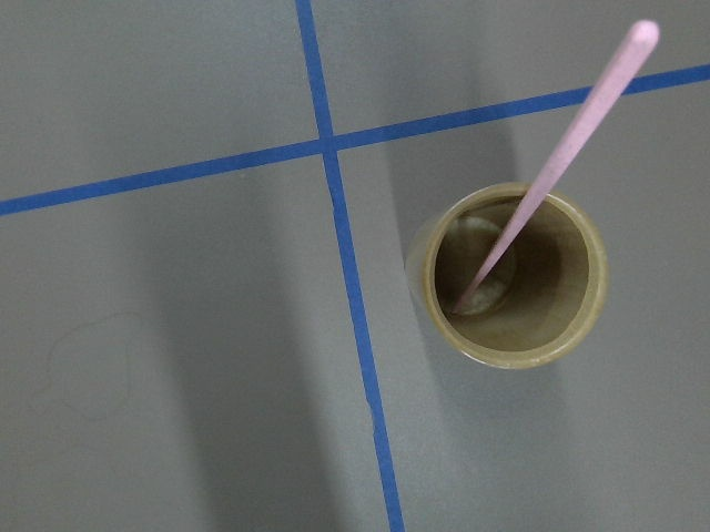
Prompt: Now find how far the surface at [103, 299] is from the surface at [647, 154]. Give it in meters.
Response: 0.391 metres.

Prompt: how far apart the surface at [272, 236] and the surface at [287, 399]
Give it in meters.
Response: 0.117 metres.

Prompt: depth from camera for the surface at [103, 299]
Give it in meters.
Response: 0.367 metres.

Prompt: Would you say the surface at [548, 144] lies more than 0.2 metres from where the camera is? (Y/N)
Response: Y.

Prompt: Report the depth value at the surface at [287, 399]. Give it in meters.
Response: 0.366 metres.

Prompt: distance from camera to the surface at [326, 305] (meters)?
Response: 0.361 metres.

